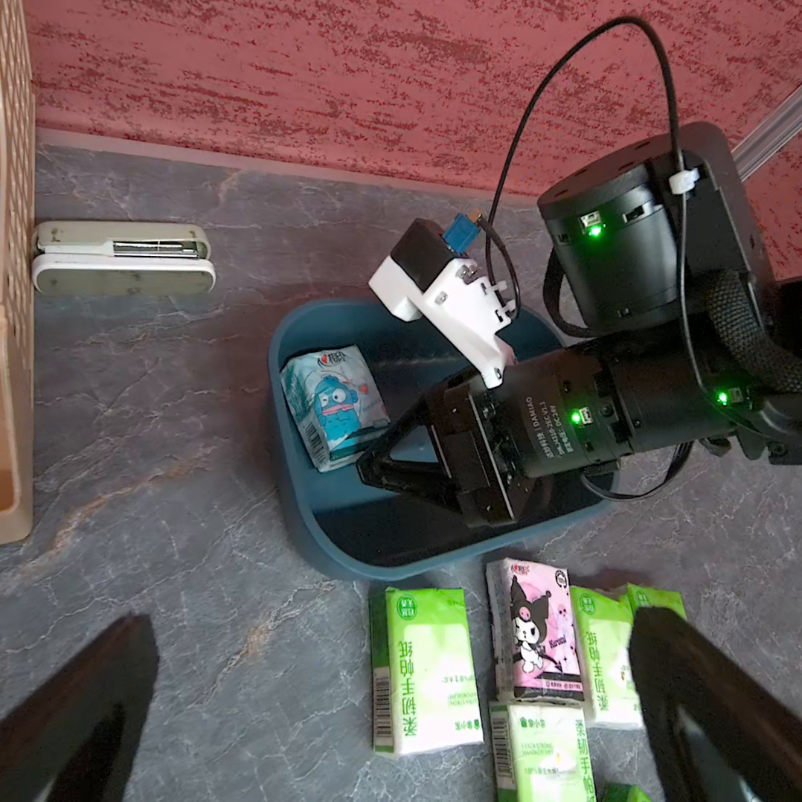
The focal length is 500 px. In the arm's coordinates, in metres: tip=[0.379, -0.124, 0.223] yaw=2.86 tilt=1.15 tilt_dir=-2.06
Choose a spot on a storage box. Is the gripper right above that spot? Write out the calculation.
Storage box: pixel (294, 482)
Spot straight below the gripper: (222, 706)
Error right in the picture ≈ 0.008 m
Error up in the picture ≈ 0.087 m
Picture right, in the arm's axes = (cos(yaw), sin(yaw)) = (cos(2.86), sin(2.86)) = (-0.961, 0.278)
Picture up, in the arm's axes = (-sin(yaw), cos(yaw)) = (-0.278, -0.961)
Move = error right × picture right + error up × picture up = 0.008 × (-0.961, 0.278) + 0.087 × (-0.278, -0.961) = (-0.032, -0.081) m
New position = tip + move = (0.379, -0.124) + (-0.032, -0.081) = (0.347, -0.205) m
Length of the move = √((-0.032)² + (-0.081)²) = 0.087 m
Lined up (within 0.02 m)? 0.087 ≥ 0.02, so no
